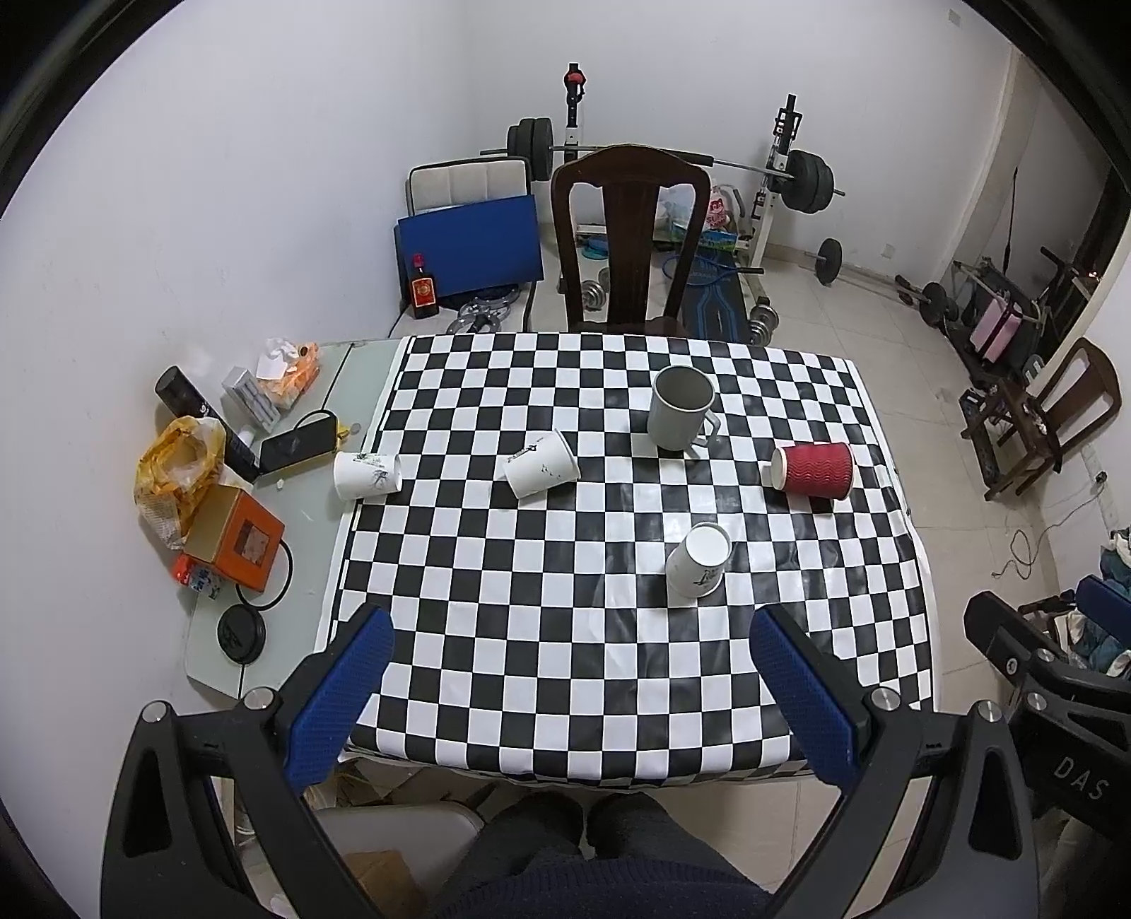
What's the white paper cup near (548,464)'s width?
5.9 cm
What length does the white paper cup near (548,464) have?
8.6 cm
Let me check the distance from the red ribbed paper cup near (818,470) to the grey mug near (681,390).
22.1 cm
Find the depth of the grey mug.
57.8 cm
